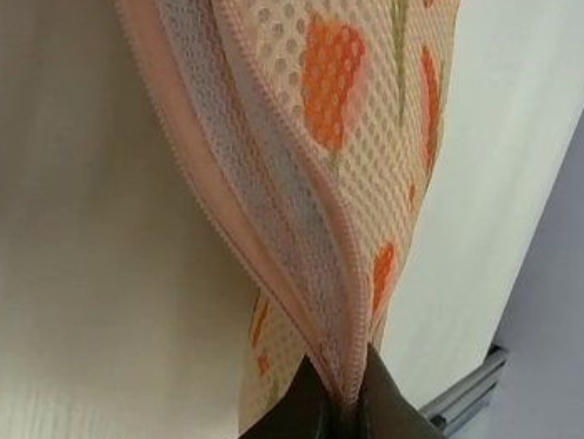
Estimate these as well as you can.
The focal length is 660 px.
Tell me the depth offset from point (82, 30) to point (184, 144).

Estimated -1.8 in.

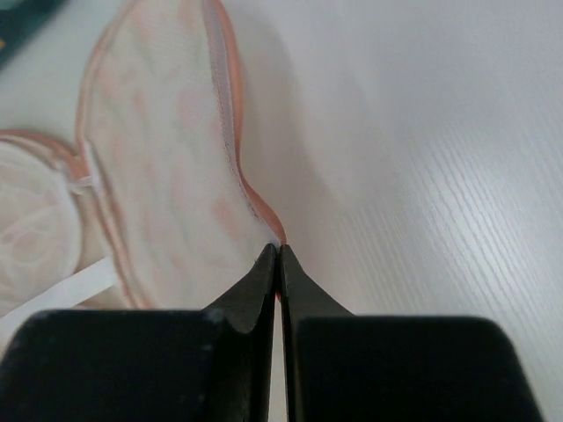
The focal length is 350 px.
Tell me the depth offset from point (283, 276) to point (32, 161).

Estimated 7.3 in.

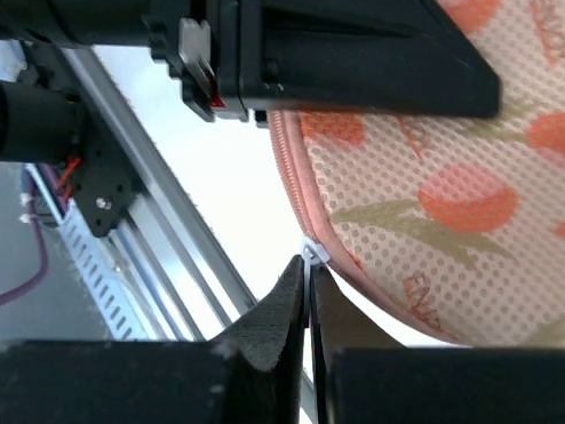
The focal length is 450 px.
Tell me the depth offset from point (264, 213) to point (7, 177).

Estimated 7.6 in.

